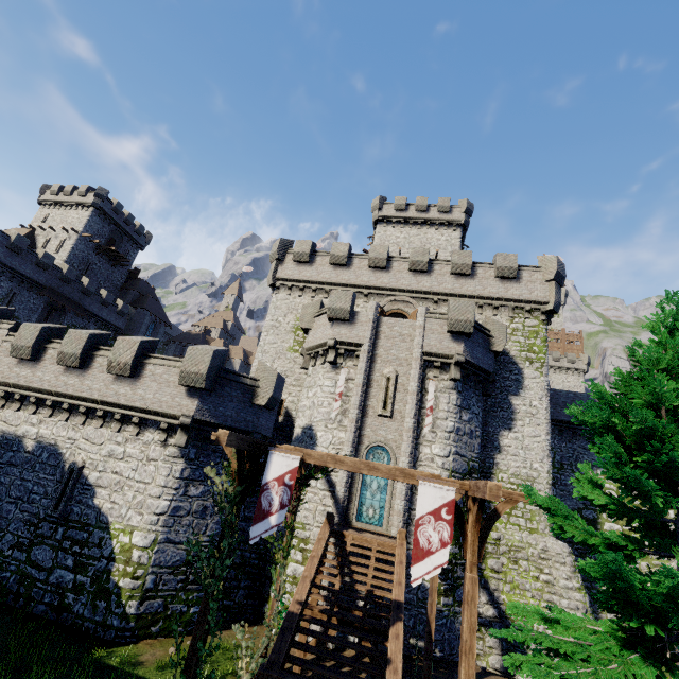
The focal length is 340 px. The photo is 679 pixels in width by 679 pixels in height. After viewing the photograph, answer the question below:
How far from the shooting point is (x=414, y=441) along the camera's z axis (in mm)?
17312

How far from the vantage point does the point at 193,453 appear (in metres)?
15.5

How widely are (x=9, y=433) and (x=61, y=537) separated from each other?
20.5 feet

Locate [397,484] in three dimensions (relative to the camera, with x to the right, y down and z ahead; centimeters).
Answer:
(285, 713, 1672)

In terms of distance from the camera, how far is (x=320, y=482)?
1762cm

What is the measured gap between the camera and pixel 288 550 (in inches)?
526

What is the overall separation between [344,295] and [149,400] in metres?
11.6

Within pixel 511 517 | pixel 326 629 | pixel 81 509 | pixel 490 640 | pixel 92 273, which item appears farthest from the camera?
pixel 92 273

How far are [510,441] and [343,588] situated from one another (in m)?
12.2

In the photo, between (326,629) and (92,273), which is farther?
(92,273)

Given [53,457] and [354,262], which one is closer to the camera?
[53,457]

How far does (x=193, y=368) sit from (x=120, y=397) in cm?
407

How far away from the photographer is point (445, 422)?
1786 centimetres

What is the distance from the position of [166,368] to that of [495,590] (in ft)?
64.2

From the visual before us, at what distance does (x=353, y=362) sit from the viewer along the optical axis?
19.8m

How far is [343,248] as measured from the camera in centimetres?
2606

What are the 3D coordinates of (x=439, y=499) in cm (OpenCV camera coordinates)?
(227, 361, 768)

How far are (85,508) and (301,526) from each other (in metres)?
9.66

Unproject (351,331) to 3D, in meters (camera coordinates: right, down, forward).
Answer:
(0.72, -0.47, 20.06)

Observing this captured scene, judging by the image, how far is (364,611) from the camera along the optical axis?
10398mm

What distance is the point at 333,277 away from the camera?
2583 centimetres

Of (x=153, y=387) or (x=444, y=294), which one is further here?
(x=444, y=294)

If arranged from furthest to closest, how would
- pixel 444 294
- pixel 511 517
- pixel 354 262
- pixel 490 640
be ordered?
pixel 354 262, pixel 444 294, pixel 511 517, pixel 490 640
